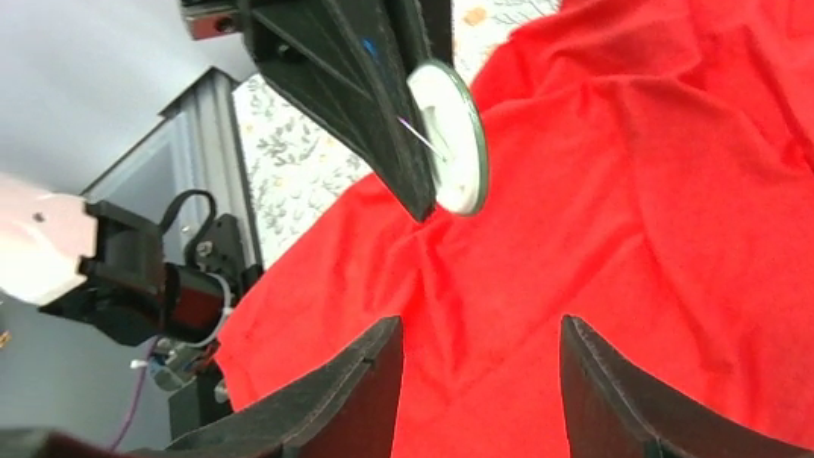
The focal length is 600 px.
What lateral correction lines the TCP up with the red cloth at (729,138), in millimeters? Reply in plain English.
The horizontal offset in the image from the tool tip to the red cloth is 142mm right.
How far must you still advance to be level with the red cloth, in millimeters? Reply in plain English.
The gripper's remaining advance to be level with the red cloth is 191mm.
